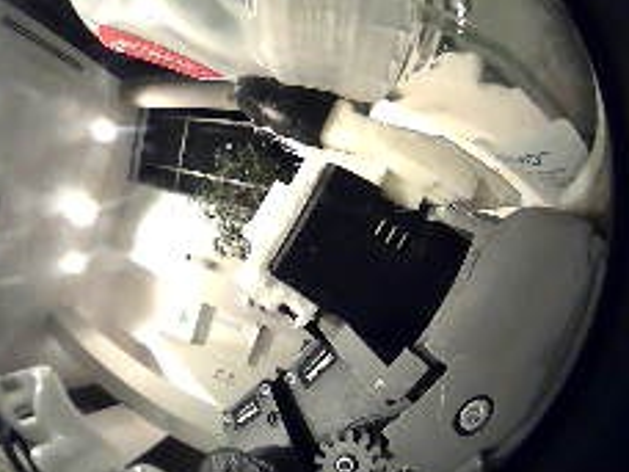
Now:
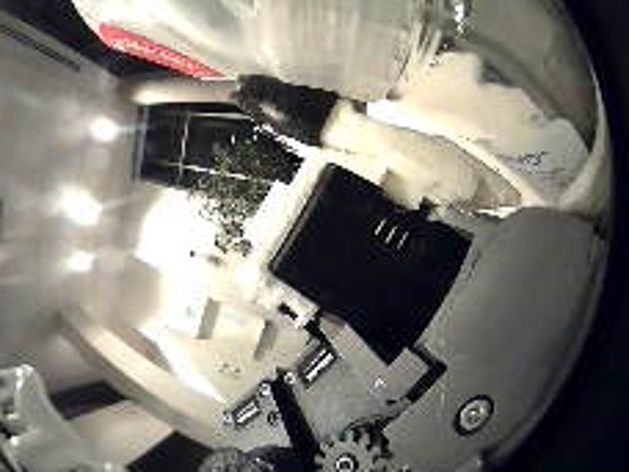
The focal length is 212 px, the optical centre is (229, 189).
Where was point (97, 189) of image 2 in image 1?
[95, 189]
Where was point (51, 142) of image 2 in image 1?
[50, 140]
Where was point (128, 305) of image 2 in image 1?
[122, 308]
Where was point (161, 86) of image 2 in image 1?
[160, 87]
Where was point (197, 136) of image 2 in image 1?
[196, 141]
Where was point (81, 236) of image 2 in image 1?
[77, 237]
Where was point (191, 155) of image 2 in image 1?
[190, 160]
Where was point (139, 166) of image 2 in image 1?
[137, 169]
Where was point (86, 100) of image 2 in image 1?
[87, 100]
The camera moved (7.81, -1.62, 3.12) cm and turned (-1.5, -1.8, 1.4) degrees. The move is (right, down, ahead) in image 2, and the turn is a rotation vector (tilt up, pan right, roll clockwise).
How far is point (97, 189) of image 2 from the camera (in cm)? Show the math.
In image 1: (95, 189)
Lens distortion: too large to triangulate
Depth by eye ≈ 344.2 cm
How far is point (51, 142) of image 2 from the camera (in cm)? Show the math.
In image 1: (50, 140)
Lens distortion: too large to triangulate
Depth by eye ≈ 252.6 cm
